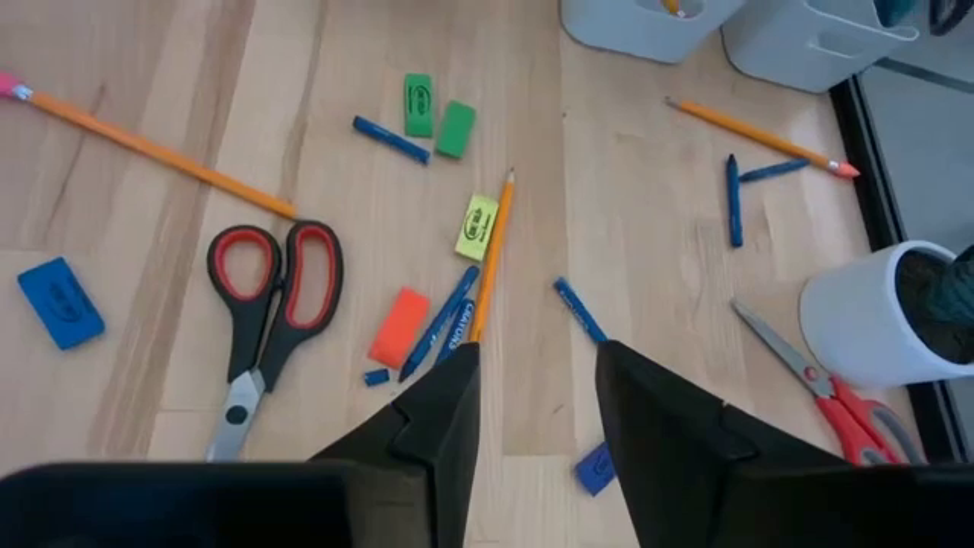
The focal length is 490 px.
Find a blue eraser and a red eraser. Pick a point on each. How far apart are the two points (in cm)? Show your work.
Blue eraser: at (63, 305), depth ≈ 25.0 cm
Red eraser: at (390, 349), depth ≈ 29.1 cm
Offset across the image ≈ 16.3 cm
Depth offset = 29.1 - 25.0 = 4.1 cm
Straight-line distance = √(offset across the image² + depth offset²) = √(16.3² + 4.1²) = 16.8 cm
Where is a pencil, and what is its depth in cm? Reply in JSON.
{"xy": [732, 124], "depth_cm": 43.7}
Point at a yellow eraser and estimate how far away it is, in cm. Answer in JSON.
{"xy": [481, 210], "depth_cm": 33.8}
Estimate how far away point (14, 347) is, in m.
0.244
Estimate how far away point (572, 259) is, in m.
0.351
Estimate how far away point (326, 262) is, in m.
0.301
